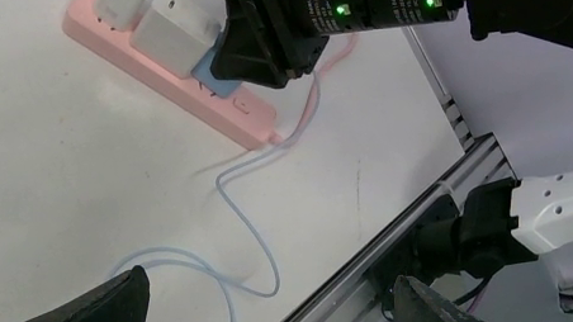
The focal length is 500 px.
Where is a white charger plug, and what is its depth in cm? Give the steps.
Position in the image: (174, 32)
Edge pixels: (147, 12), (206, 51)
Size in pixels = sqrt((206 - 147)^2 + (51 - 12)^2) = 71 px
Real size: about 5.2 cm
Depth = focal length * real size / size in pixels = 500 * 5.2 / 71 = 36.6 cm
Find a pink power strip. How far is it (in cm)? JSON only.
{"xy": [242, 117], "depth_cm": 47.0}
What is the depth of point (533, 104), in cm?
72.8
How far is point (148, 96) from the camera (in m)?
0.446
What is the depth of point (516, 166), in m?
0.798
